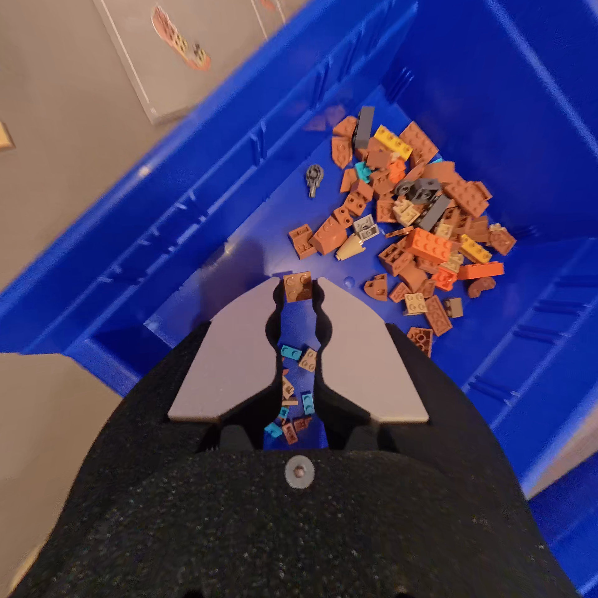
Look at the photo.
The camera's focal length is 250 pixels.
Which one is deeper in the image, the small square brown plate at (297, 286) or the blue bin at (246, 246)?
the blue bin
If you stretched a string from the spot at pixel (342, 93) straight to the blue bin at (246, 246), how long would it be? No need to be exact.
0.12 m
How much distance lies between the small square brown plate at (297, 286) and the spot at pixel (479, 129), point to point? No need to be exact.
0.17 m
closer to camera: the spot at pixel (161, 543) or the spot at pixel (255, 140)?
the spot at pixel (161, 543)
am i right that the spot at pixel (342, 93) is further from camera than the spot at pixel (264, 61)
yep
